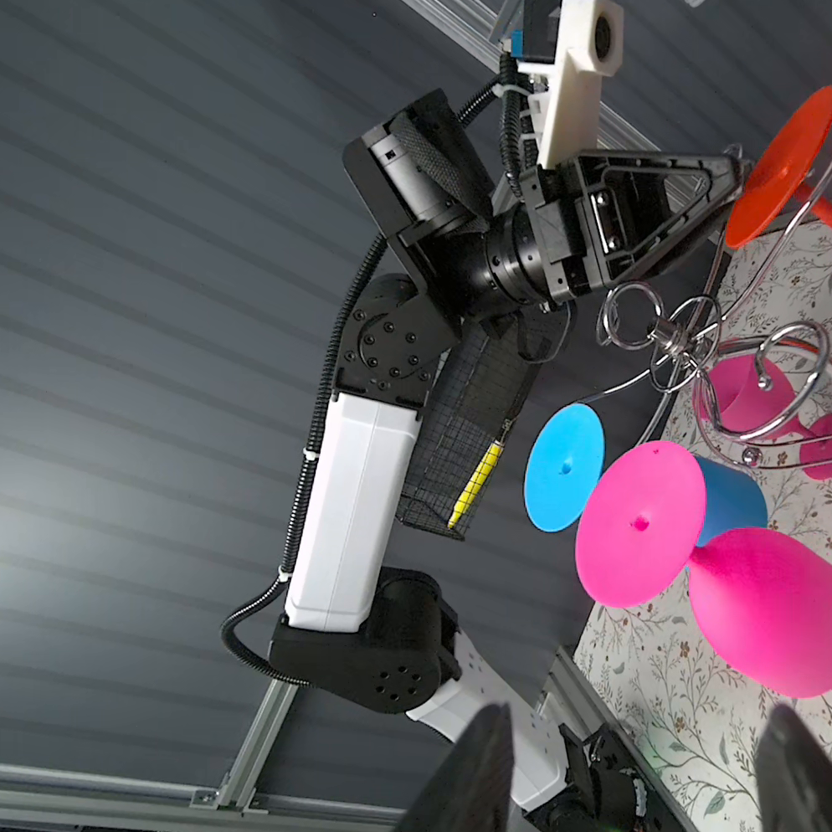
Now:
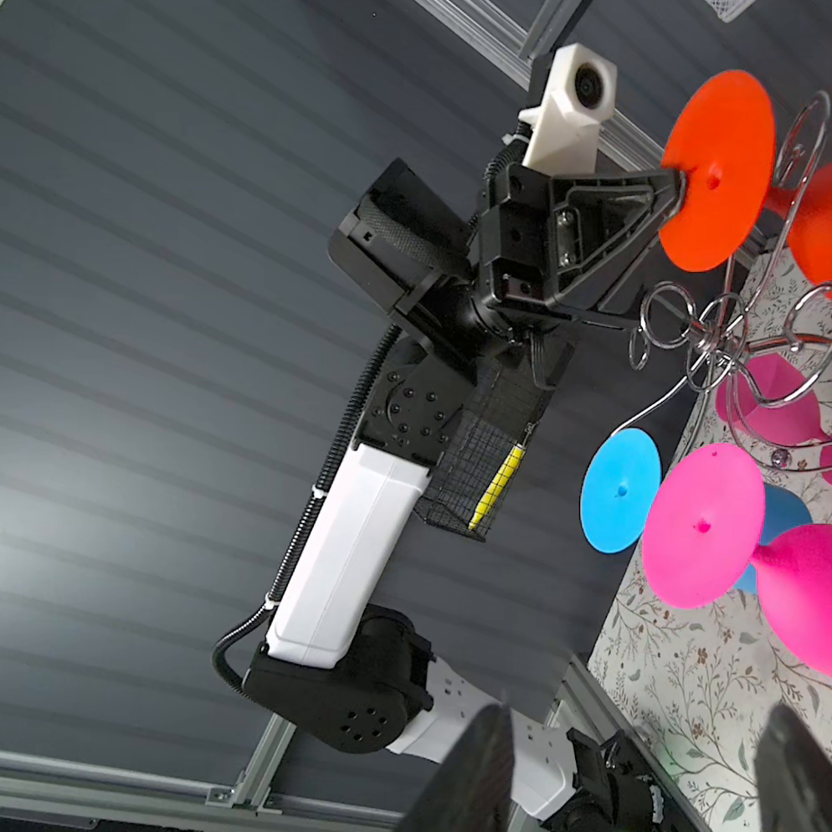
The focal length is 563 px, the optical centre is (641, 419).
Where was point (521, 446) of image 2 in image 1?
[498, 443]
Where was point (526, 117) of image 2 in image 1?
moved
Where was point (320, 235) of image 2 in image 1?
[291, 231]
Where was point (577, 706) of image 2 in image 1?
[564, 699]
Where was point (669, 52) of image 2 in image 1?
[641, 34]
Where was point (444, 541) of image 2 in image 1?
[424, 540]
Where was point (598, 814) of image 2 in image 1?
[580, 810]
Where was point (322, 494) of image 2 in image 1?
moved
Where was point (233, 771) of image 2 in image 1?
[218, 773]
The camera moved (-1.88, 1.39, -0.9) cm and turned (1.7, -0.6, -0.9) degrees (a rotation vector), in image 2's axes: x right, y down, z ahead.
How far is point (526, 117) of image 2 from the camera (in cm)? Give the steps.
In image 1: it moved, so can't triangulate
Depth by eye ≈ 32.7 cm
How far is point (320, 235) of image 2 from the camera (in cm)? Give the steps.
In image 1: (291, 231)
Lens distortion: small, but non-square pixels can throw off triangulation
Depth by eye ≈ 73.7 cm
